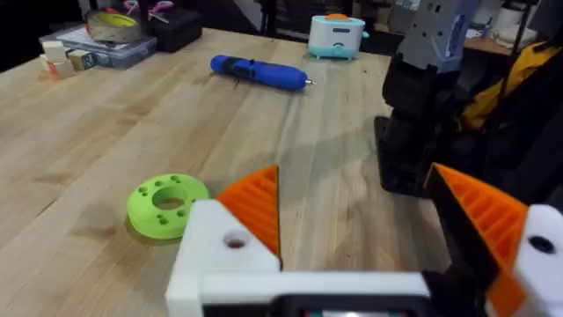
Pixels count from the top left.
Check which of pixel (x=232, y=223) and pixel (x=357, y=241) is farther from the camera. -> Pixel (x=357, y=241).
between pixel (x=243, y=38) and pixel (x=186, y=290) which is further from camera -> Pixel (x=243, y=38).
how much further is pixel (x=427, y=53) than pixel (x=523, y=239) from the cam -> 23.5 cm.
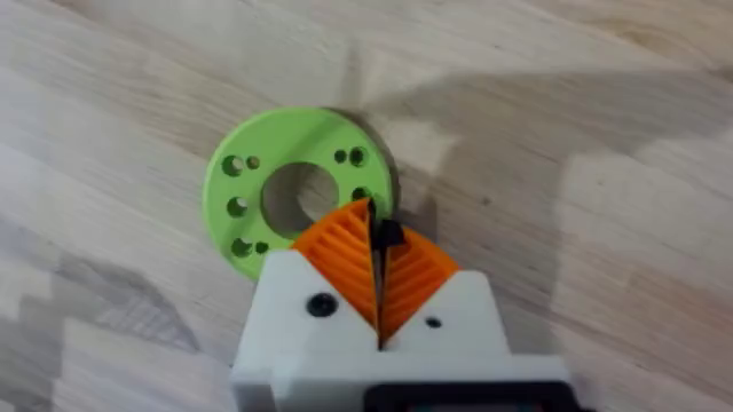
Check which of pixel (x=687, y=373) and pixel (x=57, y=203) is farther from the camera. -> Pixel (x=57, y=203).
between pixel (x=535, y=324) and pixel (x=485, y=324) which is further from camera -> Pixel (x=535, y=324).
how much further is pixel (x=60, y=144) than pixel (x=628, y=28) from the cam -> 5.9 cm.
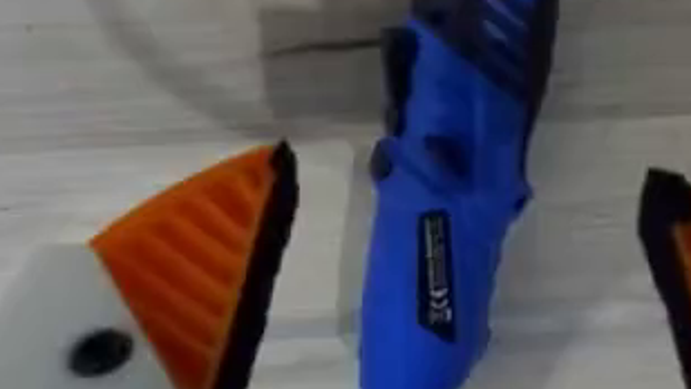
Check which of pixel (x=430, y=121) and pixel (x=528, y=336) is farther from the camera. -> Pixel (x=528, y=336).
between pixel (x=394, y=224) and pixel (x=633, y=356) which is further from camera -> Pixel (x=633, y=356).
